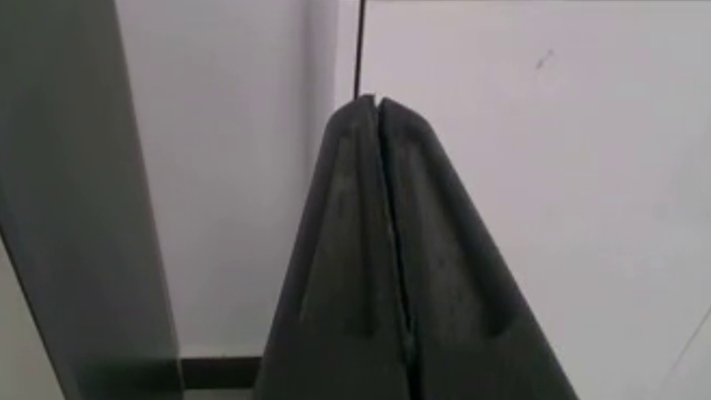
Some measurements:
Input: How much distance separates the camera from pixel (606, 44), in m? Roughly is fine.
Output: Around 0.28 m
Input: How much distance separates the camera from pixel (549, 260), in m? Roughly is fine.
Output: Around 0.37 m
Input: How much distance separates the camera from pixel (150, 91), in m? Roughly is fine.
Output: Around 0.57 m
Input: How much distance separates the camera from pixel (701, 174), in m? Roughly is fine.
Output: Around 0.34 m
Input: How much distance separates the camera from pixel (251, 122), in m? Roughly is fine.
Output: Around 0.60 m
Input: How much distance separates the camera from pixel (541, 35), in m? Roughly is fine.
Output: Around 0.28 m
